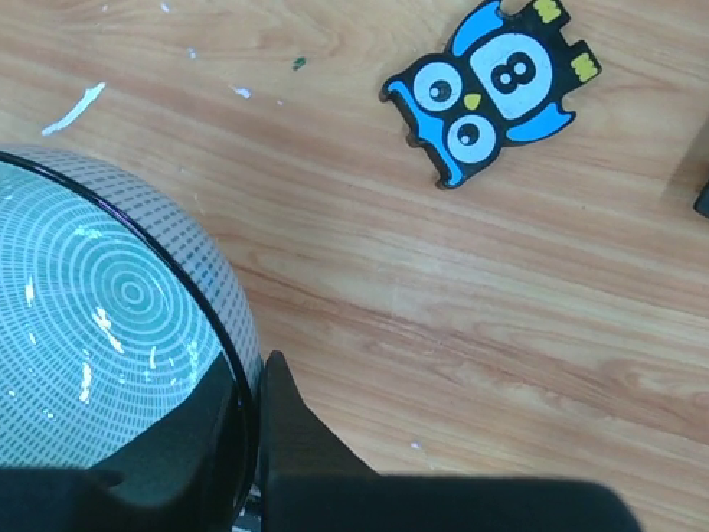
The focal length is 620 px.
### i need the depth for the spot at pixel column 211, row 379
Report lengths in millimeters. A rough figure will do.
118 mm.

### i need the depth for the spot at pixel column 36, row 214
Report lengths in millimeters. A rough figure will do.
146 mm.

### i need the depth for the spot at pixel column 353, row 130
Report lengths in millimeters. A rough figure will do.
253 mm.

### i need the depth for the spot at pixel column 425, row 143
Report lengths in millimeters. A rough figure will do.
238 mm.

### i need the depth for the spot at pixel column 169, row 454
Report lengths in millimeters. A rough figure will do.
81 mm.

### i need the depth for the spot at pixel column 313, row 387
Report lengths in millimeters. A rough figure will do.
264 mm.

